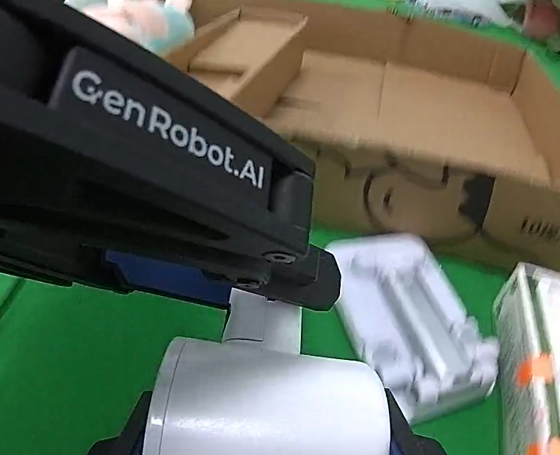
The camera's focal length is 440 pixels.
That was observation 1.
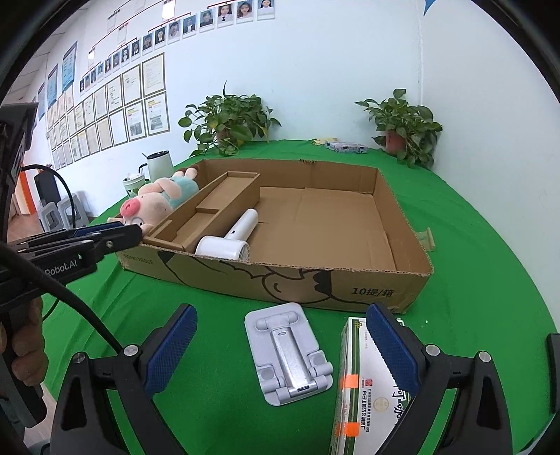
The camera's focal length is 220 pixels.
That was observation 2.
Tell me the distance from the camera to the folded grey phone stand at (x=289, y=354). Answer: 197mm
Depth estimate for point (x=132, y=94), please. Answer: 1222mm
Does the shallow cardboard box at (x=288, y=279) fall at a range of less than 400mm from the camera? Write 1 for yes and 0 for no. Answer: 1
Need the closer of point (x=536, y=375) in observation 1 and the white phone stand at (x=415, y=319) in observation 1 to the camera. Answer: Point (x=536, y=375) in observation 1
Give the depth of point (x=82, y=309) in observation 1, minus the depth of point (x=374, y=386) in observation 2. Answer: 91mm
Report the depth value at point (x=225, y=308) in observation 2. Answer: 270mm
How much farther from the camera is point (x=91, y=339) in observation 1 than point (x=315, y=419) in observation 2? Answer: 62mm
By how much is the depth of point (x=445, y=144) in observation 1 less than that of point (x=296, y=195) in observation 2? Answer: 124mm
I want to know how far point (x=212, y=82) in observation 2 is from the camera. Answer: 1143mm
